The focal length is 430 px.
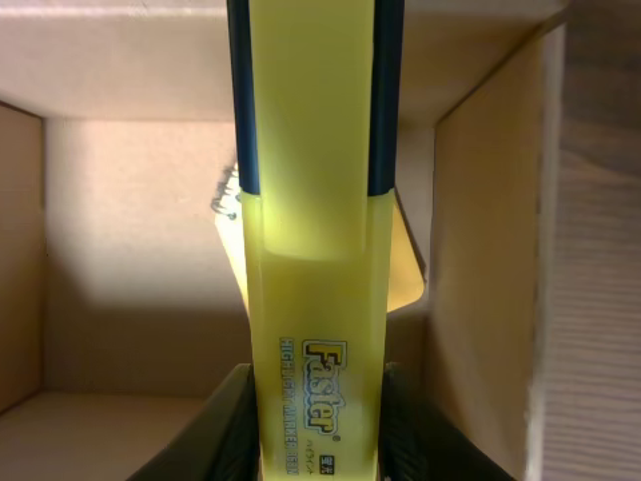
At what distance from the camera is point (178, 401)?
0.658 feet

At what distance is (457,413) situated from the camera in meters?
0.154

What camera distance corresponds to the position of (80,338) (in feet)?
0.668

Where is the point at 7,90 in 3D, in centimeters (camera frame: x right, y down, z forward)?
(-11.7, -5.6, 15.9)

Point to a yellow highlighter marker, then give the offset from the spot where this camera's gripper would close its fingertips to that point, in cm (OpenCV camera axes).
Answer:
(313, 269), offset (0.0, -3.0, -2.7)

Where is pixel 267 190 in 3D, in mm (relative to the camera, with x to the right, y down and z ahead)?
(-8, -8, 65)

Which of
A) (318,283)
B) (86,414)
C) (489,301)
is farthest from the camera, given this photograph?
(86,414)

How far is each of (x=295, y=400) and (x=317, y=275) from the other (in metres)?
0.024

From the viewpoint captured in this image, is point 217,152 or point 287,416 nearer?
point 287,416

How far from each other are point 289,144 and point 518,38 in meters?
0.079

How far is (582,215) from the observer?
7.76 inches

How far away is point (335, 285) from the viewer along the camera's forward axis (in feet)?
0.227

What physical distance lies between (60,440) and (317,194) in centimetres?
16.5

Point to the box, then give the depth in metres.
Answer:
[120, 201], 0.201 metres

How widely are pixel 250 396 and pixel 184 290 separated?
0.422 feet

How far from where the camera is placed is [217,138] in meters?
0.198

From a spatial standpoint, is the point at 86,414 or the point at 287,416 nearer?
the point at 287,416

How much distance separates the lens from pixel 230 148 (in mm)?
198

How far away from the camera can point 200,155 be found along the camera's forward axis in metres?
0.199
